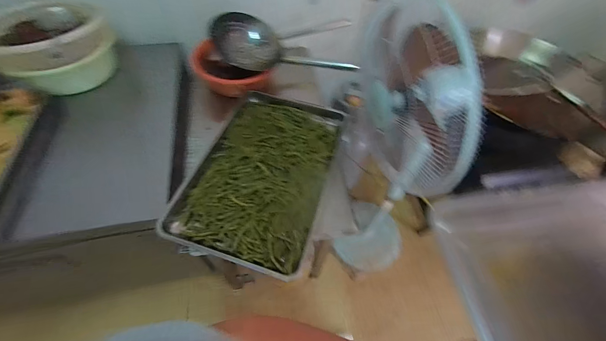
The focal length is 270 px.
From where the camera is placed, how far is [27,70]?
0.681 meters

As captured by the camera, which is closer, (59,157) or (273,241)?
(273,241)

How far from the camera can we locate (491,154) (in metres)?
0.979

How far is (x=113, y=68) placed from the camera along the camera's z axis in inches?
33.38

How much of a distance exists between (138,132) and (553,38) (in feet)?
5.651

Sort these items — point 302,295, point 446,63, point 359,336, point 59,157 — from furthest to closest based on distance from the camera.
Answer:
point 302,295, point 359,336, point 59,157, point 446,63

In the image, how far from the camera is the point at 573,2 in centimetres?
110.0

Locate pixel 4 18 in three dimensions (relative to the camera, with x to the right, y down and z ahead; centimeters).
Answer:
(-69.3, -35.2, 63.5)

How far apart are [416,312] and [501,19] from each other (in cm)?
127.9

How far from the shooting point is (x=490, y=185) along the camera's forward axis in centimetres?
100.0

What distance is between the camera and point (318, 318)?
1.223 m

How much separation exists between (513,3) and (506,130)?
0.597 m

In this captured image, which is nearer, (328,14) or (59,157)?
(59,157)

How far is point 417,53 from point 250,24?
1.796 ft

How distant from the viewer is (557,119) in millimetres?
977

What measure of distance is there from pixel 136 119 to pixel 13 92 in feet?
0.956

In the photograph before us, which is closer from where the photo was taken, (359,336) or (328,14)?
(328,14)

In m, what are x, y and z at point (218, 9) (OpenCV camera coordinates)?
(-0.293, -0.555, 0.945)

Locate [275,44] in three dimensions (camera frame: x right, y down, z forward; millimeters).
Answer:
(-86, -401, 871)

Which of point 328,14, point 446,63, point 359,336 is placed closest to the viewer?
point 446,63

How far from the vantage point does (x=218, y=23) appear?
2.589 ft

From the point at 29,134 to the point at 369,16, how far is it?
1.081 m

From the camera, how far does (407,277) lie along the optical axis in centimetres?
122.5
